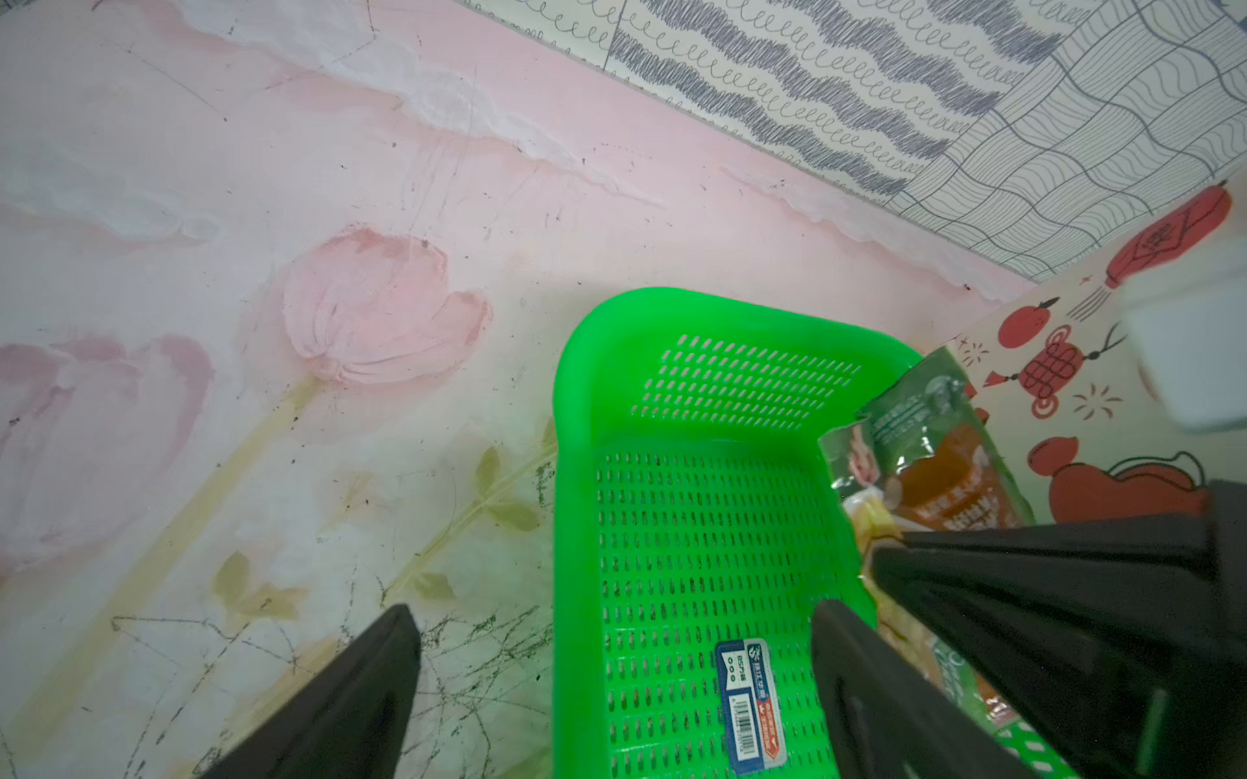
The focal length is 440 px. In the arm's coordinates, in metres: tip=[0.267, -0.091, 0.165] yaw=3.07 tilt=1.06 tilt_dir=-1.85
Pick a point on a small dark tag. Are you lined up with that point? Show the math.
Small dark tag: pixel (748, 702)
Where the gripper would land if it went straight down: (557, 638)
Gap right in the image: about 0.128 m
Gap up in the image: about -0.023 m
Image right, in the arm's axes = (cos(yaw), sin(yaw)) = (cos(3.07), sin(3.07)) = (-0.997, 0.072)
Image up, in the arm's axes = (-sin(yaw), cos(yaw)) = (-0.072, -0.997)
Move = gap right * image right + gap up * image up = 0.128 * (-0.997, 0.072) + (-0.023) * (-0.072, -0.997) = (-0.126, 0.032) m
Goal = tip + move = (0.267, -0.091) + (-0.126, 0.032) = (0.141, -0.059) m
Length of the move = sqrt((-0.126)^2 + 0.032^2) = 0.130 m
Lined up (within 0.02 m)? 0.130 >= 0.02, so no
